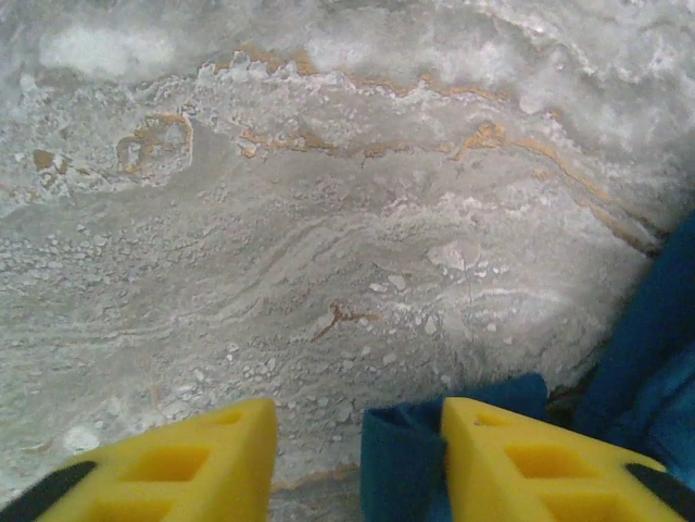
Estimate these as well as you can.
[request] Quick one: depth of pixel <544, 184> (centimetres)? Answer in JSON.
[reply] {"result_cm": 11.7}
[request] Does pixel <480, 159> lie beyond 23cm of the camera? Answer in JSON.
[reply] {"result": false}
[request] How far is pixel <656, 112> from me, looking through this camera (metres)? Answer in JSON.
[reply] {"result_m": 0.113}
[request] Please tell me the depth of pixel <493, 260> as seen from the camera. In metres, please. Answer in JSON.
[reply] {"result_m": 0.121}
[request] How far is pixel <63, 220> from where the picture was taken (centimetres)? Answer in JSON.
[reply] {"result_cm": 11.6}
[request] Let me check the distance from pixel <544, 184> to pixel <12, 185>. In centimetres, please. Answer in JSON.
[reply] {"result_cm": 14.4}
